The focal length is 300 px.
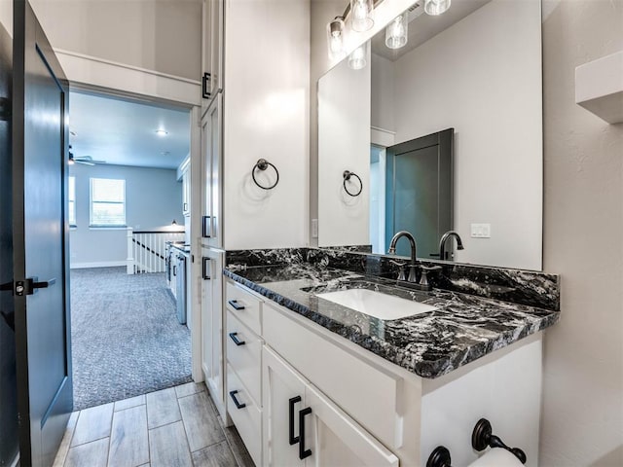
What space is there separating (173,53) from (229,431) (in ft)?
7.91

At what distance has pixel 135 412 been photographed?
184cm

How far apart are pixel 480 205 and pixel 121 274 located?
23.9ft

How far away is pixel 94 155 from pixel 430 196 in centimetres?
763

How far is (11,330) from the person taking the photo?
1336 mm

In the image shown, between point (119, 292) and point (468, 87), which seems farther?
point (119, 292)

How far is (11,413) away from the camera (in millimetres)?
1312

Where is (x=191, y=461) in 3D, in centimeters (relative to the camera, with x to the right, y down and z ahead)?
(-58, 110, 146)

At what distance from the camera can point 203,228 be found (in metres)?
2.04

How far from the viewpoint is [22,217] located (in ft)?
3.59

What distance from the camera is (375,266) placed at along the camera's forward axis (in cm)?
145

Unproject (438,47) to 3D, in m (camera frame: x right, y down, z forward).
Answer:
(0.50, -0.73, 1.18)

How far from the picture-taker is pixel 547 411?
858 millimetres

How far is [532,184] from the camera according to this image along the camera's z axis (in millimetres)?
889

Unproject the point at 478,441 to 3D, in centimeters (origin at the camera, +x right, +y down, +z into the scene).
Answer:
(38, 48, 70)

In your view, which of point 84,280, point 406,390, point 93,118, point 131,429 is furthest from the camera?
point 84,280

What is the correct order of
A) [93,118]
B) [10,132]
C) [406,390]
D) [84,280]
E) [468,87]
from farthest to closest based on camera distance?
[84,280]
[93,118]
[10,132]
[468,87]
[406,390]

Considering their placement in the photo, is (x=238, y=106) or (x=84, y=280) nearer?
(x=238, y=106)

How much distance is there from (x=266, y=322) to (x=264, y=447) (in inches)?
19.7

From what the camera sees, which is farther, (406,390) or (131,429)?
(131,429)

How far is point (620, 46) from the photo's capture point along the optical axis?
28.1 inches

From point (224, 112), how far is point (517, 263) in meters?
1.52

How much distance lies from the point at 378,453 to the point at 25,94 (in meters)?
1.60
